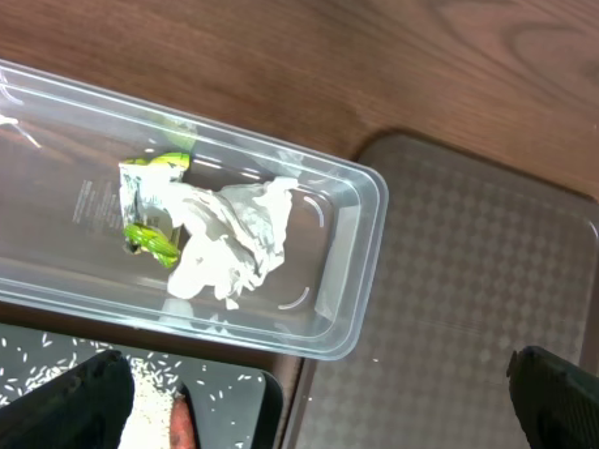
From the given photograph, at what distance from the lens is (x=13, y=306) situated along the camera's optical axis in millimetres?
332

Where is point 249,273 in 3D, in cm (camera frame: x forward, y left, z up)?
(31.3, 3.6, -3.6)

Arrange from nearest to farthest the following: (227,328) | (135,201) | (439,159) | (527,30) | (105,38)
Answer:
(227,328)
(135,201)
(105,38)
(439,159)
(527,30)

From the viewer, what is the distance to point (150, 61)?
363mm

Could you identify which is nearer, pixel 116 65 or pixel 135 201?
pixel 135 201

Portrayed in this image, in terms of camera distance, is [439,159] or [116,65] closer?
[116,65]

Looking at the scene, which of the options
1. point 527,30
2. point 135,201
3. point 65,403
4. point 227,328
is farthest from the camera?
point 527,30

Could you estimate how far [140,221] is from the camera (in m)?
0.333

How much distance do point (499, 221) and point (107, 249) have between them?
1.182ft

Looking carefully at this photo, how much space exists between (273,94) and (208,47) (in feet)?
0.226

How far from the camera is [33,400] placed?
71 millimetres

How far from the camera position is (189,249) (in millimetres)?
346

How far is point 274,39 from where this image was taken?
15.10 inches

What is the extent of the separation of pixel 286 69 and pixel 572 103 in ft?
1.022

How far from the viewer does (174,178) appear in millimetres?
340

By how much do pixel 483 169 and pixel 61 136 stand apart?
0.379 m

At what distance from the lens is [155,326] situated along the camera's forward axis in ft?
0.855

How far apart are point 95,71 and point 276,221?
19.5 centimetres

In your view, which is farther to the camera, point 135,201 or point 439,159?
point 439,159

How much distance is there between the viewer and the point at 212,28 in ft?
1.227

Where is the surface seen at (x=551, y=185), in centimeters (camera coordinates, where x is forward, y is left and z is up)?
(42.8, -26.2, 4.0)

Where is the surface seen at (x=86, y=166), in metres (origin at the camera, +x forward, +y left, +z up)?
(0.347, 0.171, 0.047)

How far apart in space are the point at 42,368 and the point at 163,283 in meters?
0.108
